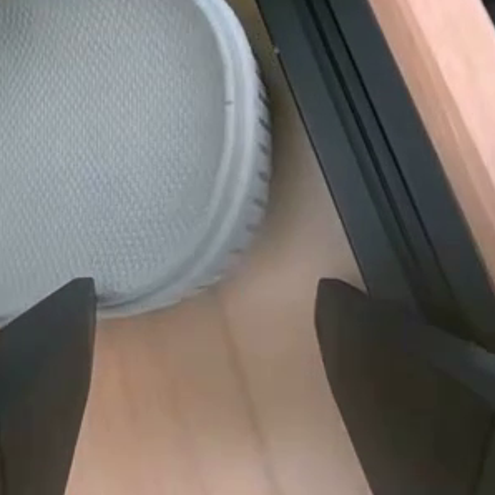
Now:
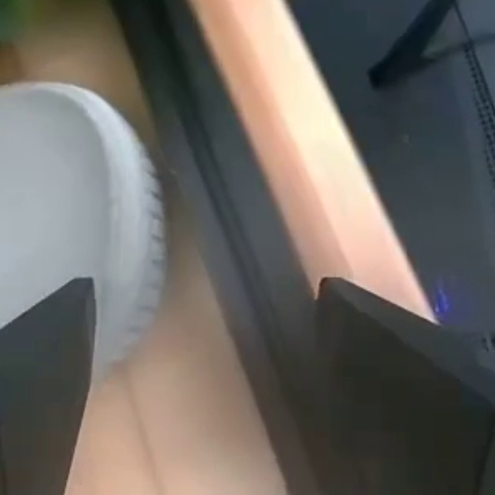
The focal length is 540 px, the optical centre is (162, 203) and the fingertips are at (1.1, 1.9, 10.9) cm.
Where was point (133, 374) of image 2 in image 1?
[228, 292]
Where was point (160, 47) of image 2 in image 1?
out of view
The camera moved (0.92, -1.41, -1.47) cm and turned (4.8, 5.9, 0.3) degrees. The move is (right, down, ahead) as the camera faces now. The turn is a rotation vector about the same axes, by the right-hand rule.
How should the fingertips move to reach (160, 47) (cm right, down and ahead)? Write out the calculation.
Same point in image 1: out of view, so can't triangulate
Depth by eye ≈ 13.9 cm
Right of the camera = (x - centre x) · depth / focal length = (160 - 162) · 13.9 / 540 = -0.1 cm
Down from the camera = (y - centre y) · depth / focal length = (47 - 203) · 13.9 / 540 = -4.0 cm
From the fingertips = (right, down, depth) - fingertips = (-0.1, -4.0, 13.9) - (1.1, 1.9, 10.9) = (-1.2, -5.9, 3.0) cm
Between the fingers? no
